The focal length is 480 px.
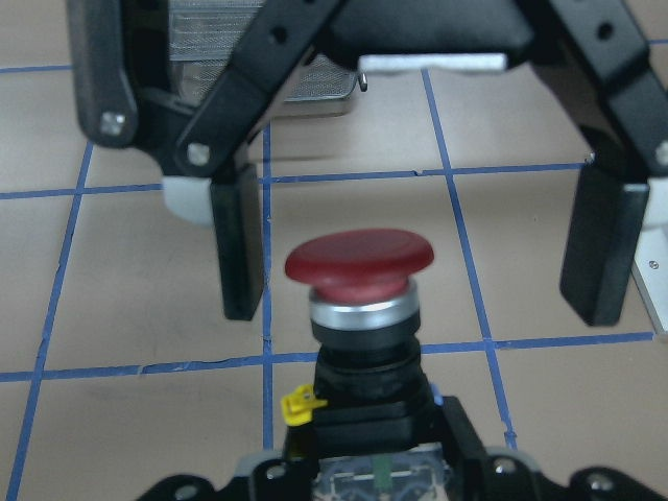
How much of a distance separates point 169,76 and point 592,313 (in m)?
0.133

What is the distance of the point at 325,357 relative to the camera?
0.126m

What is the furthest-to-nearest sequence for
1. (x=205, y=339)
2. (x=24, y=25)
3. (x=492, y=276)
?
(x=24, y=25) → (x=492, y=276) → (x=205, y=339)

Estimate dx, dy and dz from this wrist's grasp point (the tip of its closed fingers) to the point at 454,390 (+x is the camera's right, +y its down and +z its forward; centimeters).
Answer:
(10.8, 8.8, 34.1)

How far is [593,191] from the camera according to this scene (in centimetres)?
12.9

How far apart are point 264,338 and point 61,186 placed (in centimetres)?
34.1

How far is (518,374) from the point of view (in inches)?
20.11

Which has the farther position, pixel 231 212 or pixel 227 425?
pixel 227 425

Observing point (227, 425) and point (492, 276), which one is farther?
point (492, 276)

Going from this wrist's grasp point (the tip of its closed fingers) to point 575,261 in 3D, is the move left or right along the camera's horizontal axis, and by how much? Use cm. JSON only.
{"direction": "right", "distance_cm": 6.0}

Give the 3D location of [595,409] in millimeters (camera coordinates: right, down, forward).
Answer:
(263, 164, 494)

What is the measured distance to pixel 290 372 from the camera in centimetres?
50.7

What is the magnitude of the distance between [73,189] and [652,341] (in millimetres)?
713

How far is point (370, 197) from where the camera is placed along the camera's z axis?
0.617 meters

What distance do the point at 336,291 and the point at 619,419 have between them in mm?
499

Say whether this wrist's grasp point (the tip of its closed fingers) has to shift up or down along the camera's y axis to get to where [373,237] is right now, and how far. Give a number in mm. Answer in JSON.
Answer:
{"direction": "up", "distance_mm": 62}

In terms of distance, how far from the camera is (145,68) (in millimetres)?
108

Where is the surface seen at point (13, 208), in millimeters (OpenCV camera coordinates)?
(-407, -52, 601)

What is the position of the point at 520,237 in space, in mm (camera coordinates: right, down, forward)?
(223, -15, 593)

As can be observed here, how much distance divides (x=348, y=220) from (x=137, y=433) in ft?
1.073

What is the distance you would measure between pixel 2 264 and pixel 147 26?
58.0 centimetres

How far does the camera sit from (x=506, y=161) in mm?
650

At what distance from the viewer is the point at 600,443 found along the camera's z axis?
47.8 centimetres

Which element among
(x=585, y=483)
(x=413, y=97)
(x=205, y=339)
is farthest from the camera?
(x=413, y=97)

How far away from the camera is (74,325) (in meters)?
0.528

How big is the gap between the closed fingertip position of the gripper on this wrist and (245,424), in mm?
357

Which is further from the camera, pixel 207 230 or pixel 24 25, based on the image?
pixel 24 25
